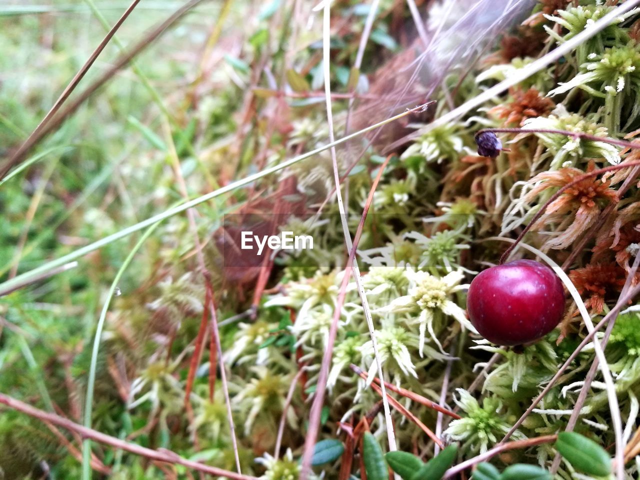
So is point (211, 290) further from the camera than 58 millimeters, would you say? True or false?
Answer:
true
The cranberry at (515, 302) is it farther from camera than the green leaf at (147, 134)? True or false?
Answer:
false
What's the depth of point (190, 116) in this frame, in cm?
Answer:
13.9 centimeters
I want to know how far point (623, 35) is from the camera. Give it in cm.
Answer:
7.8 centimeters
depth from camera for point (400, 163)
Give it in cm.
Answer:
9.6 centimeters
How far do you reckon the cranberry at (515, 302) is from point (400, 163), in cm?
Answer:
3.7 centimeters
